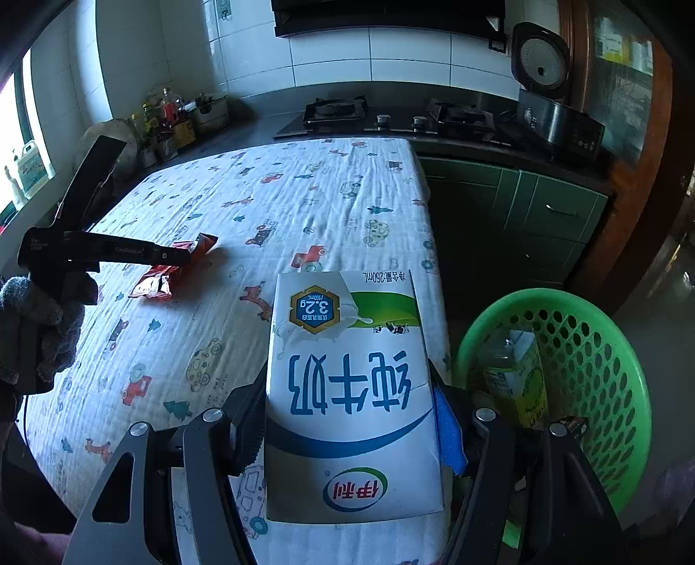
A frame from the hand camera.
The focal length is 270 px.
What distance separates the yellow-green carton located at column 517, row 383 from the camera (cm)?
19.2 cm.
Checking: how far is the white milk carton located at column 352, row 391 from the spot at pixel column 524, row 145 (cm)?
91.5 cm.
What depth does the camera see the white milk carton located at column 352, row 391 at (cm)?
8.8 cm.
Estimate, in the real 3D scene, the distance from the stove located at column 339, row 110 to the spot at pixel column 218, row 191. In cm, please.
56.2 cm.
